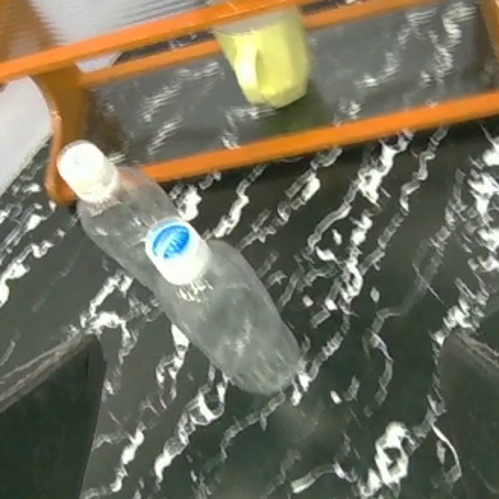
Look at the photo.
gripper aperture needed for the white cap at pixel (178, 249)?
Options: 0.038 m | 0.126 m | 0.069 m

0.038 m

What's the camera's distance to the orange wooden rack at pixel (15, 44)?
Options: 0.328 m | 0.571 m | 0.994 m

0.571 m

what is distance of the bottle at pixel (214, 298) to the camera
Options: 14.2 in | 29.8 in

14.2 in

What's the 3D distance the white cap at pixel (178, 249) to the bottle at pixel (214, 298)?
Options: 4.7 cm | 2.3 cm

4.7 cm

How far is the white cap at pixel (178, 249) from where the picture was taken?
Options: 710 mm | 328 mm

328 mm

